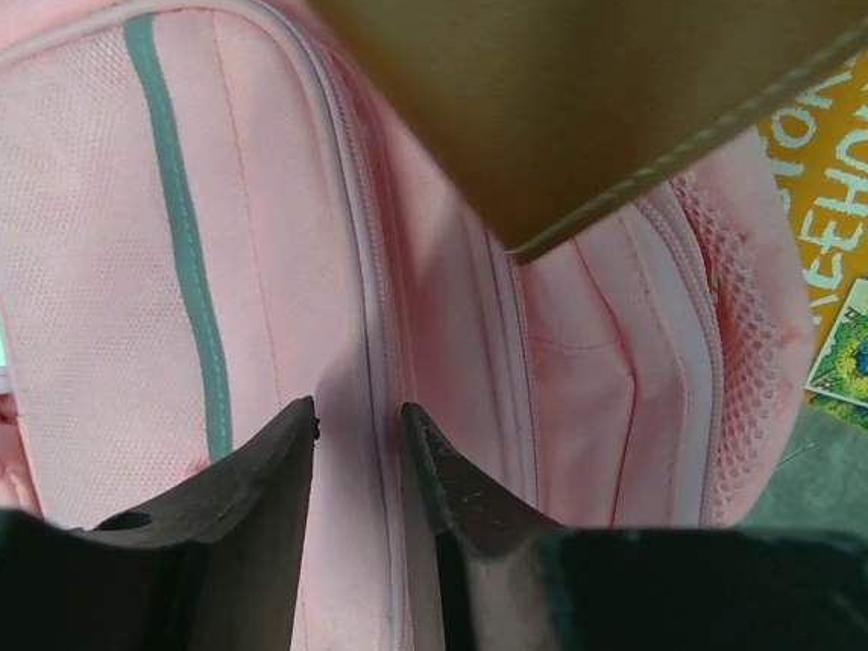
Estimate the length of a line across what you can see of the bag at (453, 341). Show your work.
Real size ≈ 23.6 cm
Endpoints: (5, 341), (809, 341)
Size in pixels = 809 − 5 = 804 px
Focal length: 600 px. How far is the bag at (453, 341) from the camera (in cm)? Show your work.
Distance = focal length × real size / size in pixels = 600 × 23.6 / 804 = 17.6 cm
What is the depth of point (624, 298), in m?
0.146
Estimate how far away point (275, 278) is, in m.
0.162
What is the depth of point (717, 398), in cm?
14.5
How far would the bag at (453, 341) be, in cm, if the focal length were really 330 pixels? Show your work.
Distance = focal length × real size / size in pixels = 330 × 23.6 / 804 = 9.7 cm
